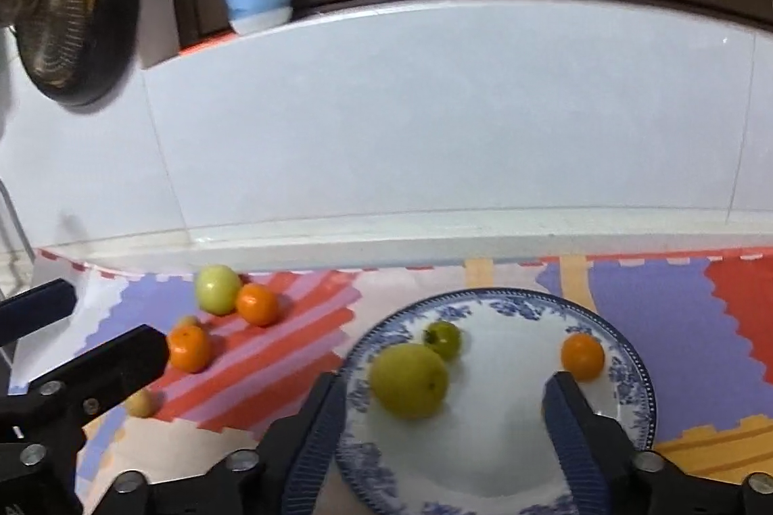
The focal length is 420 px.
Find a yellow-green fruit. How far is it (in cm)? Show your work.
Location: (406, 376)
Opposite edges: (370, 381), (448, 381)
Span in pixels = 448 - 370 = 78 px
Actual span ≈ 4.8 cm
Distance = focal length · actual span / span in pixels = 420 · 4.8 / 78 = 25.8 cm
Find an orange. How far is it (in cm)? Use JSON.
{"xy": [583, 355], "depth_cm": 26.5}
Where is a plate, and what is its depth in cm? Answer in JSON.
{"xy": [466, 477], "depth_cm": 21.9}
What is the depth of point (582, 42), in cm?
28.3
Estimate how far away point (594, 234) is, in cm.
36.3
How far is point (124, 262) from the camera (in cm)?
41.4
